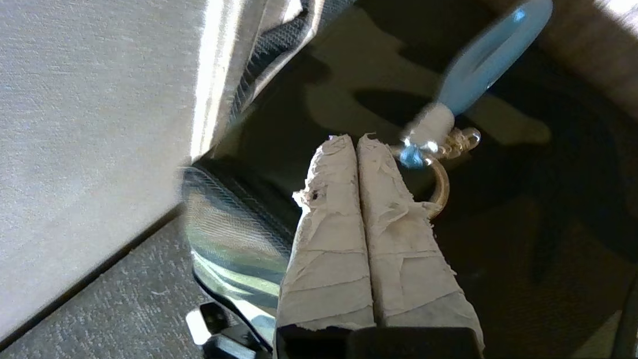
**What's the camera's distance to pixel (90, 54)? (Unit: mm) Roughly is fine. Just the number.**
212

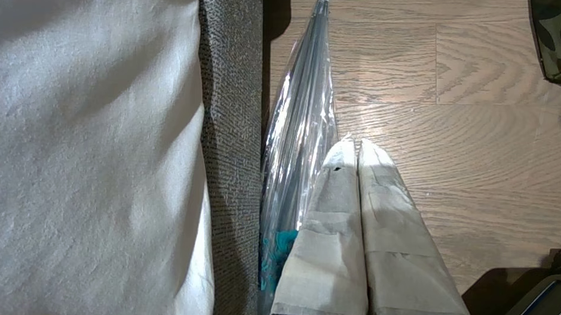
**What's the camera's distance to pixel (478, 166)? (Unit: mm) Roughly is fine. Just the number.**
564

